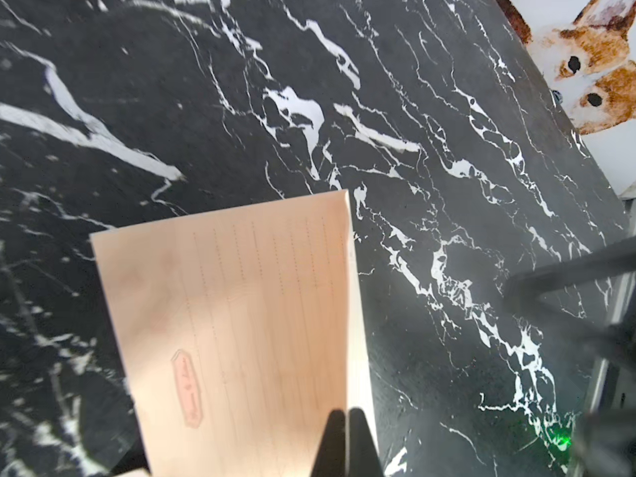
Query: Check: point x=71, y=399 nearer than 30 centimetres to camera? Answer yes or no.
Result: yes
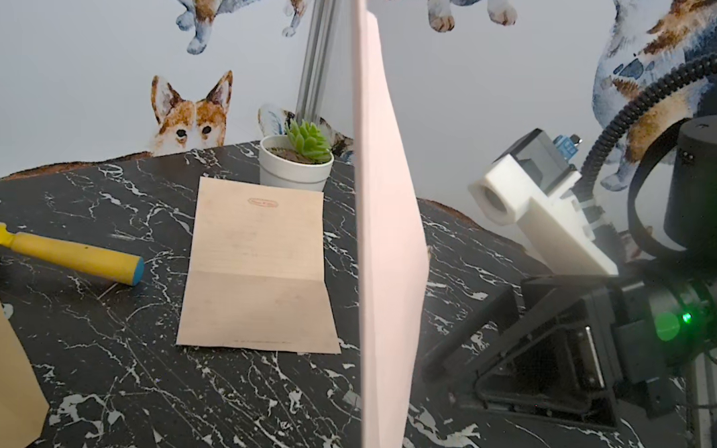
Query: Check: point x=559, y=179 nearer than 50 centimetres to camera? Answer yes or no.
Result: yes
